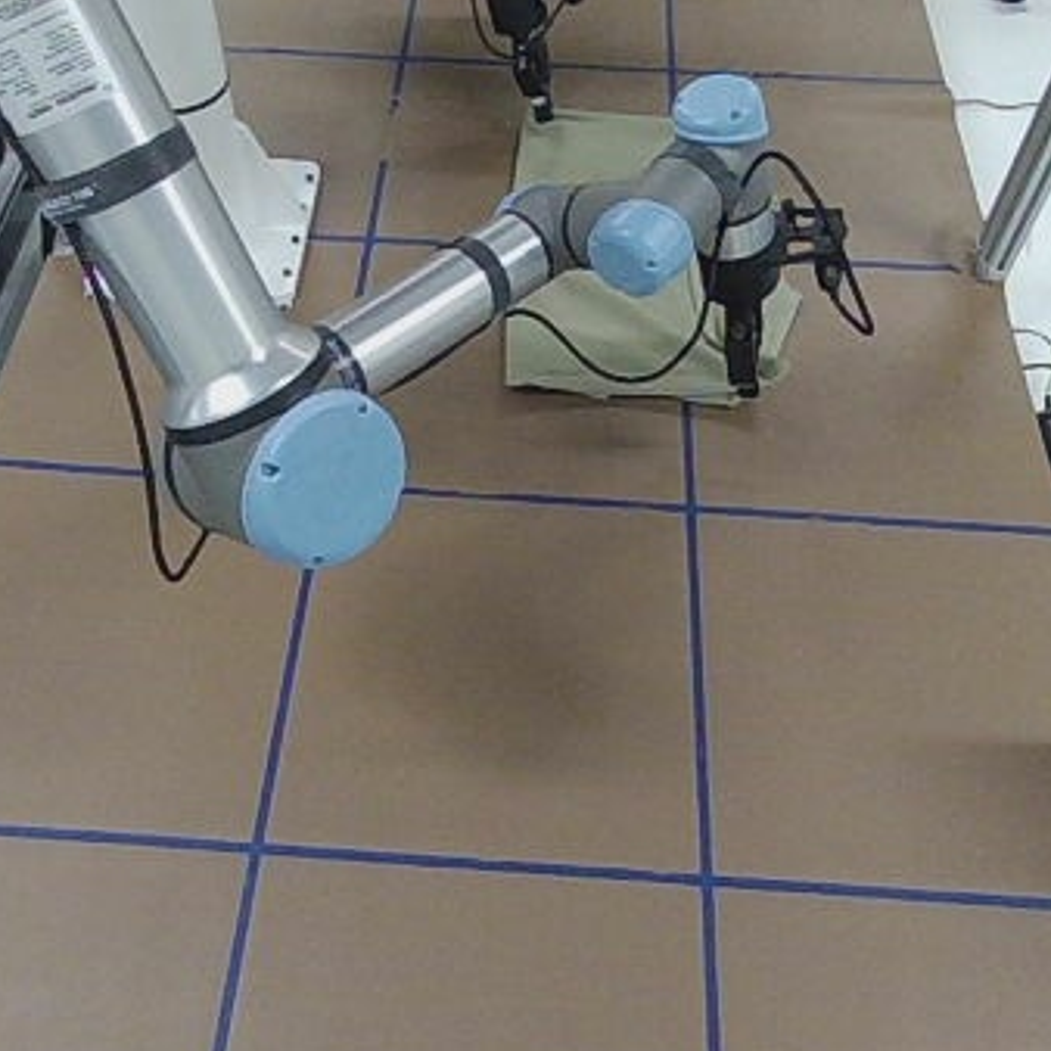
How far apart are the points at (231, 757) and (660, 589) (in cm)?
45.6
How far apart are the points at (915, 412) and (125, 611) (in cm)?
89.6
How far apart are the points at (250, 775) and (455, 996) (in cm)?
27.1
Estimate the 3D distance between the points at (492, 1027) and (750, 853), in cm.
27.1
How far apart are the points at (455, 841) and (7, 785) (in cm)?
41.4
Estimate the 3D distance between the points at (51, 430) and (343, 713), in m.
0.497
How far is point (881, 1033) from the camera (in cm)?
93.3
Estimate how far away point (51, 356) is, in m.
1.357
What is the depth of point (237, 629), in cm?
114.8
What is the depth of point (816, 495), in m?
1.243
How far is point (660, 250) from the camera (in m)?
0.915
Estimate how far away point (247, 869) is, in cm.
100.8
